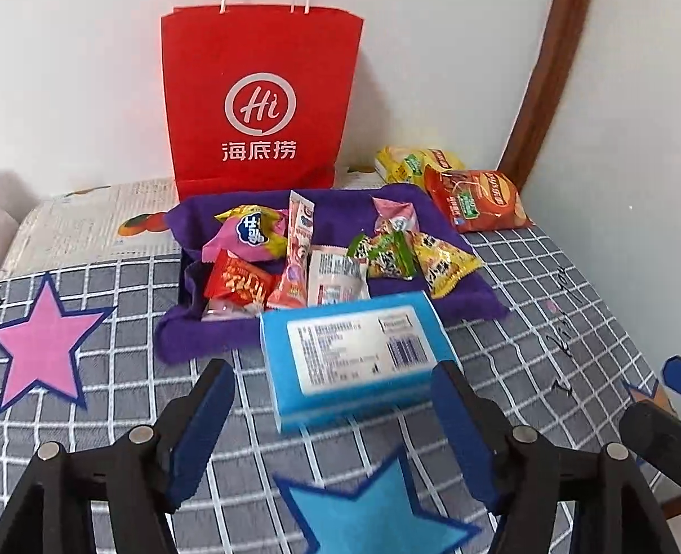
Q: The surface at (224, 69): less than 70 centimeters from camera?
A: Yes
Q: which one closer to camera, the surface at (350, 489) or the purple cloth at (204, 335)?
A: surface at (350, 489)
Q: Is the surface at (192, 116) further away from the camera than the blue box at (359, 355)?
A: Yes
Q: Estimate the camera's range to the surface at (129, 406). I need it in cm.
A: 24.9
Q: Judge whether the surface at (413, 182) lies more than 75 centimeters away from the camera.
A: No
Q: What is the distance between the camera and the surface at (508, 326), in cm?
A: 38.3
